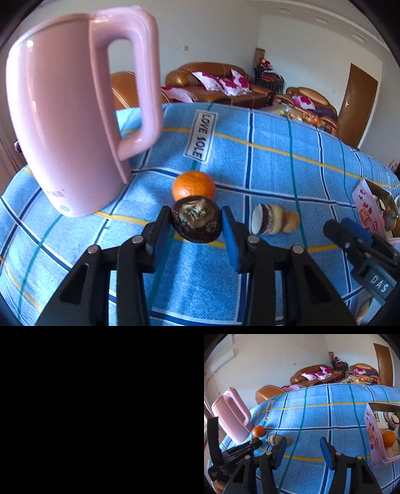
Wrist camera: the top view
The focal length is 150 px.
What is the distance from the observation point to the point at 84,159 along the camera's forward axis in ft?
0.401

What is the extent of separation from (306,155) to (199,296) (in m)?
0.270

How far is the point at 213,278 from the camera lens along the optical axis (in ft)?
0.360

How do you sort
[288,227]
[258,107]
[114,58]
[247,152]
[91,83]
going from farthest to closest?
[258,107], [114,58], [247,152], [288,227], [91,83]

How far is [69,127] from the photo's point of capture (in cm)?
9.7

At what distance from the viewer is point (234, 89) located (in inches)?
82.16

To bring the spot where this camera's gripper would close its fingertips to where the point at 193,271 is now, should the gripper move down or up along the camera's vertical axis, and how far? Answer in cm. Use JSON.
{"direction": "down", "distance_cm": 5.3}

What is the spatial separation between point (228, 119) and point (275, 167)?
0.361 feet

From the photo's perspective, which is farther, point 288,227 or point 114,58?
point 114,58

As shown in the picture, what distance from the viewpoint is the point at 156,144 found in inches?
9.17

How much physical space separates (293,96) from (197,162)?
12.025 feet

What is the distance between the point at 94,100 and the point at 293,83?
4404 mm

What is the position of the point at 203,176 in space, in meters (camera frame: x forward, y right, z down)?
(0.163, 0.008, 0.005)

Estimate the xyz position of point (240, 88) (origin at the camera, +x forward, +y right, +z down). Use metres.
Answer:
(2.266, 0.767, -1.420)

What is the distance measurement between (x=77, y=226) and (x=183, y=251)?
0.429 feet

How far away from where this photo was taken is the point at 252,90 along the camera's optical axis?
8.730 ft

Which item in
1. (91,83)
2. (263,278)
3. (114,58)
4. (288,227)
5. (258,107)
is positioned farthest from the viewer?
(258,107)

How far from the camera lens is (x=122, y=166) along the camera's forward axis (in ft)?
0.582

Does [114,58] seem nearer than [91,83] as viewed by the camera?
No

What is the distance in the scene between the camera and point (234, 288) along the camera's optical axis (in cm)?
10.4

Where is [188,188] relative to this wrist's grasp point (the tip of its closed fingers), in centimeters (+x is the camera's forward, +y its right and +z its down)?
(2.1, -0.7, -1.8)

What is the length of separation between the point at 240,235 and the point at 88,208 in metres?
0.167

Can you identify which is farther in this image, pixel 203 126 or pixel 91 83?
pixel 203 126

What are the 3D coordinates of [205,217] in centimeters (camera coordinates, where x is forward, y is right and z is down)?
(10.5, 0.7, 3.2)

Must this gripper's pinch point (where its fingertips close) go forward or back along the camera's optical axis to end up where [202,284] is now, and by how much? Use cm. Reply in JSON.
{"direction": "back", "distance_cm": 2.6}

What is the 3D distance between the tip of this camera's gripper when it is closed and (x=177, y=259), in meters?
0.048

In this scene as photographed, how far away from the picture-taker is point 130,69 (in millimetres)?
1572
